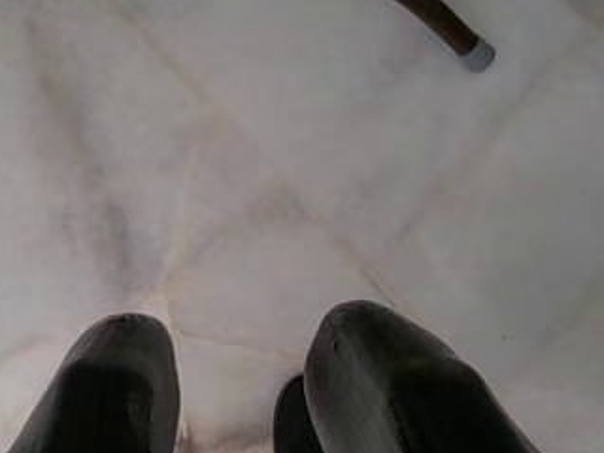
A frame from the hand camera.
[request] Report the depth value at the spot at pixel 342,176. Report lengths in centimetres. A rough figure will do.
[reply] 72 centimetres.
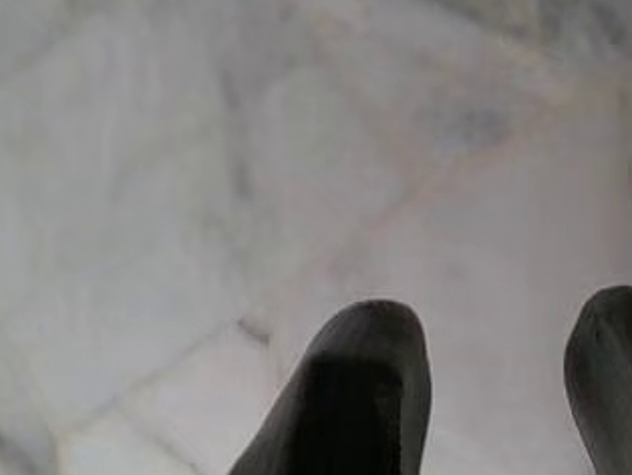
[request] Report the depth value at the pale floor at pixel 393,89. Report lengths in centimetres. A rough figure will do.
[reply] 71 centimetres.
